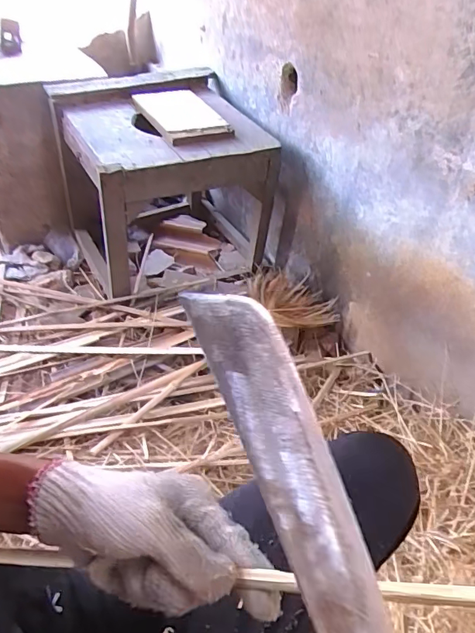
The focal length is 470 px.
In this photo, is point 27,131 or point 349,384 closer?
point 349,384

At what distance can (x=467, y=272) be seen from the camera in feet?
2.769

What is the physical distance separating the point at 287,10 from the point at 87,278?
0.866 m

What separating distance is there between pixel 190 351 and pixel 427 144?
0.650 metres

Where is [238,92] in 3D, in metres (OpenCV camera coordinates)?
(0.003, -0.648, 1.355)

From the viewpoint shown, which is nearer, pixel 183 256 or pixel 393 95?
pixel 393 95

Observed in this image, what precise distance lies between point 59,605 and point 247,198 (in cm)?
130.4

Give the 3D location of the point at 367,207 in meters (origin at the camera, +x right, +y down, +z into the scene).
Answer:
(0.283, -0.239, 1.023)

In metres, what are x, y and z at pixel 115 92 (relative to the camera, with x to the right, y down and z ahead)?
(-0.347, -0.637, 1.331)

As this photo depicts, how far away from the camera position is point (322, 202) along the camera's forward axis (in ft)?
3.810

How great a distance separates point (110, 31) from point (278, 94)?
102.4 centimetres

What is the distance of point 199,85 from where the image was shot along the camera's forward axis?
1401 millimetres

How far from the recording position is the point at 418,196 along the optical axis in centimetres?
90.0

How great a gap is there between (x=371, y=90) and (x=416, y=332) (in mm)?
492

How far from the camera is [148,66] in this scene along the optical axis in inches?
73.88

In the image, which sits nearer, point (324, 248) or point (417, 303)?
point (417, 303)

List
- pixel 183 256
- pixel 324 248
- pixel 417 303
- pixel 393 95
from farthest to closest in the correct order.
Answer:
1. pixel 183 256
2. pixel 324 248
3. pixel 417 303
4. pixel 393 95

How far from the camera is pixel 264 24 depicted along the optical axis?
116.3 cm

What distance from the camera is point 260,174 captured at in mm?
1130

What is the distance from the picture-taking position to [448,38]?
735mm

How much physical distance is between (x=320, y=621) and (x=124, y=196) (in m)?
0.948

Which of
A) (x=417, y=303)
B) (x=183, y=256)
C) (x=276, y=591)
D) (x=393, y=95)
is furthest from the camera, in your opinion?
(x=183, y=256)

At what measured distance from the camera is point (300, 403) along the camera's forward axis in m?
0.221
